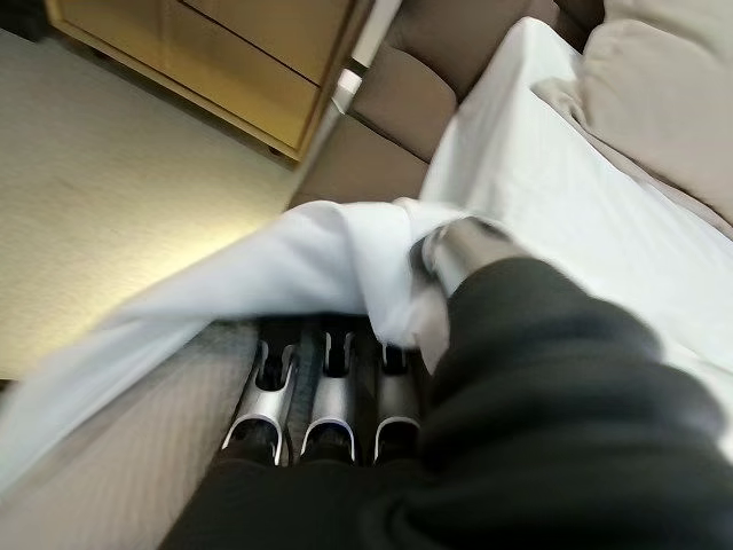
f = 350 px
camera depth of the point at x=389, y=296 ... 10 centimetres
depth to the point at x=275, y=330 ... 10 centimetres
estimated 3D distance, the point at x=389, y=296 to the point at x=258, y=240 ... 4 centimetres
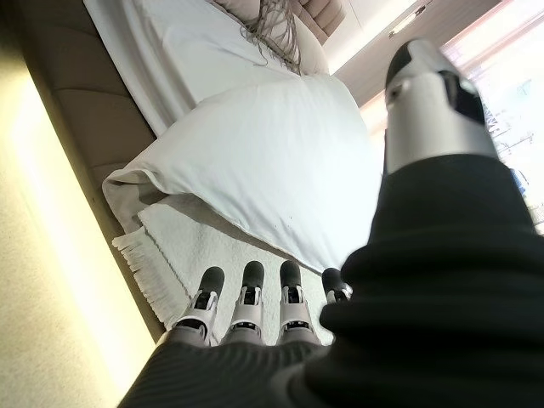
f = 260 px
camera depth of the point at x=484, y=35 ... 218 centimetres
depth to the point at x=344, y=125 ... 103 centimetres
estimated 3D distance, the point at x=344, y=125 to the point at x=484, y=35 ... 218 centimetres
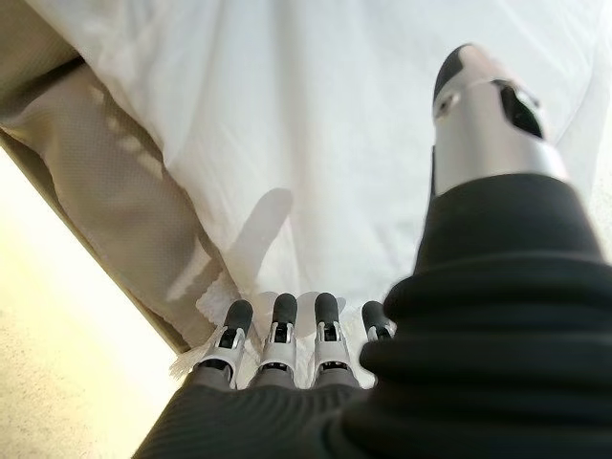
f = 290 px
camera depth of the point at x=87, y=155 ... 26 centimetres
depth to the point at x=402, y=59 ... 24 centimetres
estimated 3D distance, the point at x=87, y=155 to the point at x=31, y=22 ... 10 centimetres
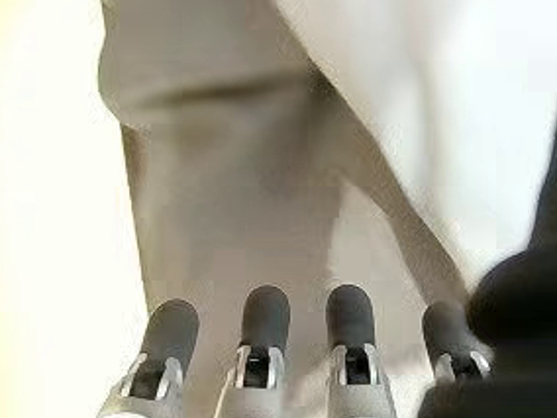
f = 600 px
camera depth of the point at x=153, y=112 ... 31 centimetres
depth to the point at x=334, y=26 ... 22 centimetres
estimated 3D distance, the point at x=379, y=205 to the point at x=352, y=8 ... 10 centimetres
